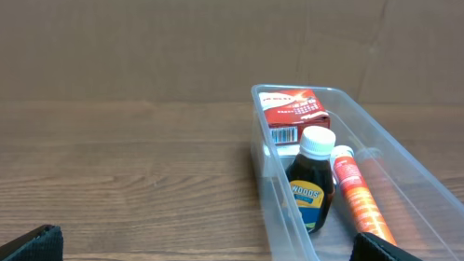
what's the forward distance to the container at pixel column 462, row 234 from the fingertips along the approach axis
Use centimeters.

About 9.3 centimeters, forward only.

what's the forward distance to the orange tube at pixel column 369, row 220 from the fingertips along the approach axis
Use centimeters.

About 16.0 centimeters, forward only.

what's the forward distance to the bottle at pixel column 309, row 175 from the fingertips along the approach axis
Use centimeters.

About 17.0 centimeters, forward only.

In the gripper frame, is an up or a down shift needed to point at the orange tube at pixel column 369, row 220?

You'd move down.

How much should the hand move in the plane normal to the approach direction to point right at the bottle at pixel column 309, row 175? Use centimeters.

The in-plane displacement from the gripper axis to the bottle at pixel column 309, row 175 amounts to 9.8 centimeters to the right and 8.7 centimeters down.

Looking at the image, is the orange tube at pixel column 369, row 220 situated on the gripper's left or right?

It's right for the orange tube at pixel column 369, row 220.

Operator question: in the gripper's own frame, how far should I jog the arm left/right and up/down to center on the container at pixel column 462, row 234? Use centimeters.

Move the gripper 18.6 centimeters to the right and 8.7 centimeters down.

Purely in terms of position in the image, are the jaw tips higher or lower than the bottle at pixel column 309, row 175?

The jaw tips are lower in the image.

